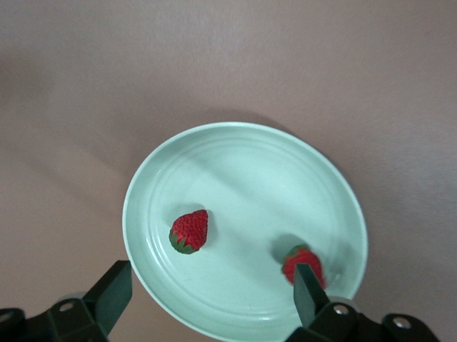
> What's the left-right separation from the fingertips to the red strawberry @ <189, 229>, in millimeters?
24 to the left
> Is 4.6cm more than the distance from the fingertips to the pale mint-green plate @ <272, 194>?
no
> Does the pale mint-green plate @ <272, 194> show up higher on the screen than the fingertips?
yes
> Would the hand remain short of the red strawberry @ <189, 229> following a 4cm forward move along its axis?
yes
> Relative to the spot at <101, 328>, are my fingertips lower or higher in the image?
higher
